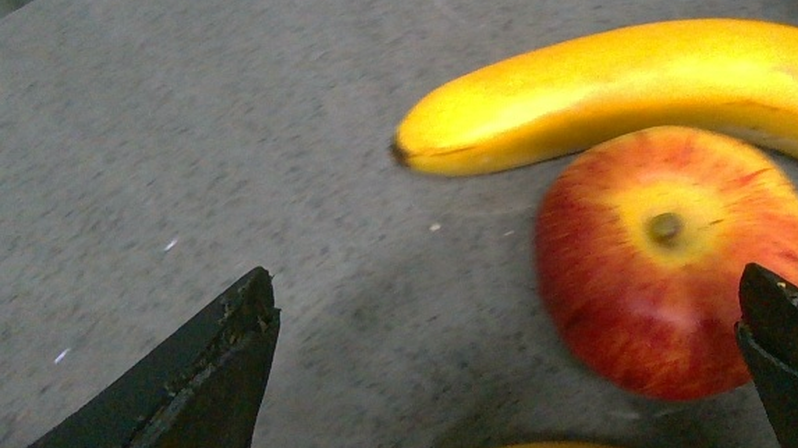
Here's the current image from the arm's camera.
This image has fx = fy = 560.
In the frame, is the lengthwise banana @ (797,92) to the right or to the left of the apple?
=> right
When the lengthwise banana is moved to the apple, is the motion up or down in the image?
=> down
